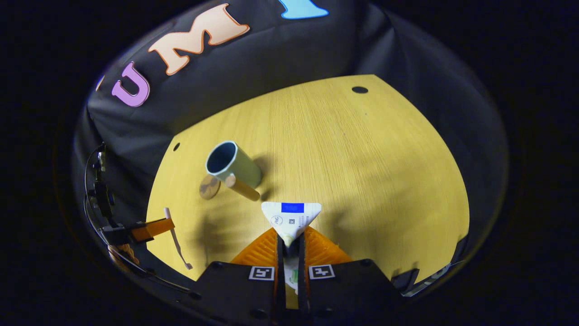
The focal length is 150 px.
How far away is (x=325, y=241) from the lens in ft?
0.34

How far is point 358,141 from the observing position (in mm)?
299

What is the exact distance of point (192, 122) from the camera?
58.0cm

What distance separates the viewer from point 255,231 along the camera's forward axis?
25.5 centimetres

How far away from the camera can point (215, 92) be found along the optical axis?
47.7 cm

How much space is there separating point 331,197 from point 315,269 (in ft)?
0.66

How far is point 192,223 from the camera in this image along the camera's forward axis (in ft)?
0.98

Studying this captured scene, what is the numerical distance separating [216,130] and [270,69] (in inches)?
13.19

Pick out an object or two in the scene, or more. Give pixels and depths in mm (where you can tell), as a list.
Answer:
- cup [233, 165]: 230 mm
- desktop [362, 181]: 251 mm
- toothbrush [174, 237]
- toothpaste tube [291, 219]: 115 mm
- coaster [208, 187]: 346 mm

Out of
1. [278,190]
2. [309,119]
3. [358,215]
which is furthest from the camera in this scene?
[309,119]

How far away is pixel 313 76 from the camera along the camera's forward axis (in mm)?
478

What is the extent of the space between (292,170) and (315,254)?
232mm

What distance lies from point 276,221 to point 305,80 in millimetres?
594

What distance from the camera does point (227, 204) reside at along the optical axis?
30.4cm

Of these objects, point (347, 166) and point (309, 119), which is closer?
point (347, 166)

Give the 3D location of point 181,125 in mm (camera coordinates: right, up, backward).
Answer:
(-563, 244, -569)

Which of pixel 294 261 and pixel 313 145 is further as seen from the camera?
pixel 313 145

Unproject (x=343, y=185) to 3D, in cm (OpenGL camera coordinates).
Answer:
(10.0, -4.0, -25.9)
